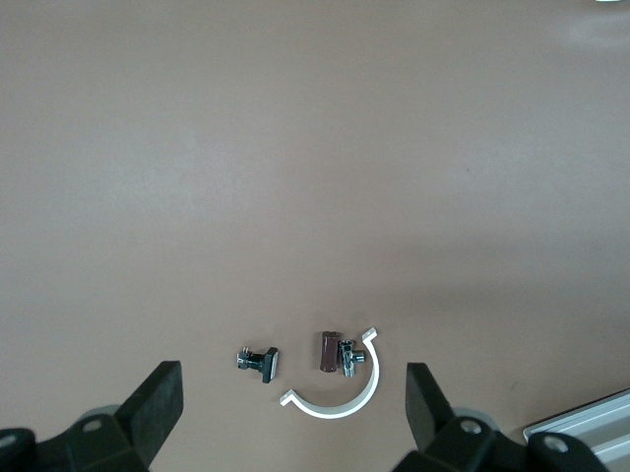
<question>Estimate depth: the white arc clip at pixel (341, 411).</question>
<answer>about 63.6 cm</answer>
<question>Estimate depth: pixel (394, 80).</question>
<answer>about 61.1 cm</answer>
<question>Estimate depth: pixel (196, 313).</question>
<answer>about 63.4 cm</answer>
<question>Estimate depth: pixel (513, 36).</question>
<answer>about 61.1 cm</answer>
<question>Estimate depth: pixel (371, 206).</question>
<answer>about 62.7 cm</answer>
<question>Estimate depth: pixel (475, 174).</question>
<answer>about 62.7 cm</answer>
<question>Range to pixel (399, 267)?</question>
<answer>about 63.7 cm</answer>
